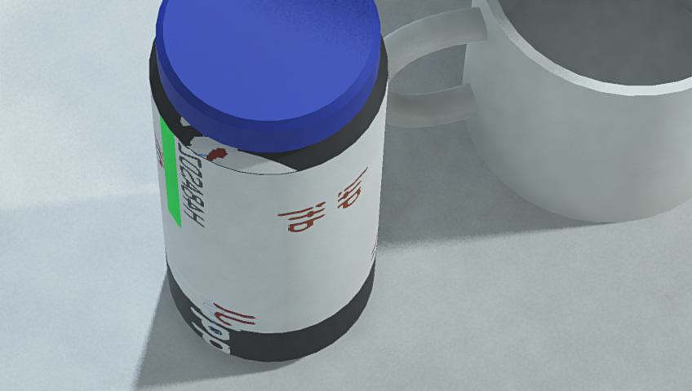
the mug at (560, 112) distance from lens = 76 centimeters.
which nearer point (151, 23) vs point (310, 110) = Point (310, 110).
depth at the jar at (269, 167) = 68 centimeters.
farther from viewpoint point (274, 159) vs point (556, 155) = Point (556, 155).
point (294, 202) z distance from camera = 70 centimeters.
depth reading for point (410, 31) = 76 centimeters.
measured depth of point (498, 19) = 75 centimeters.
